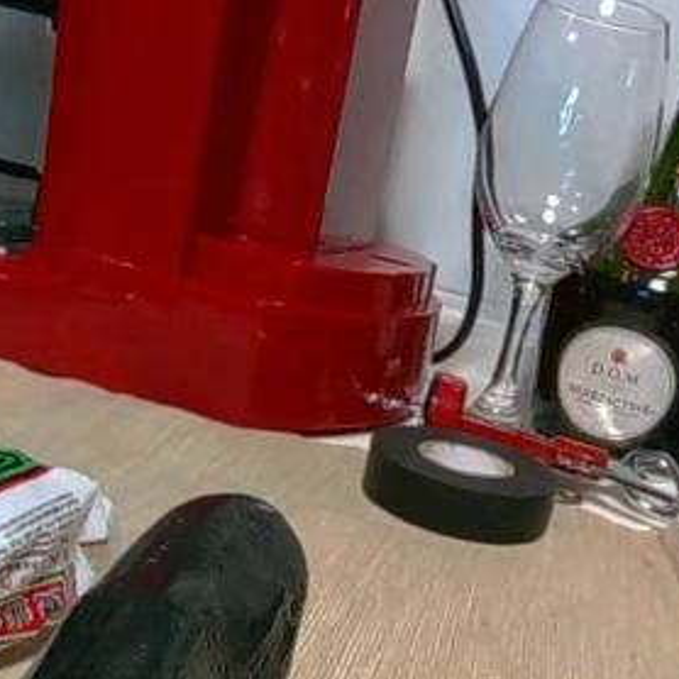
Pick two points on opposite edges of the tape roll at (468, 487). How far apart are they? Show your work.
Actual size ≈ 6.8 cm
Endpoints: (367, 462), (551, 508)
Size in pixels = √((551 − 367)² + (508 − 462)²) = 190 px
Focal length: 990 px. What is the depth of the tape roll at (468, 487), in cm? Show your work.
Depth = focal length × actual size / size in pixels = 990 × 6.8 / 190 = 35.4 cm
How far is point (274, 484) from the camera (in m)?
0.34
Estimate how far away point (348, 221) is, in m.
0.47
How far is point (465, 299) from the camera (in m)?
0.55
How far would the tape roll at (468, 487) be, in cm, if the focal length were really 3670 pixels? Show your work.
Depth = focal length × actual size / size in pixels = 3670 × 6.8 / 190 = 131.3 cm
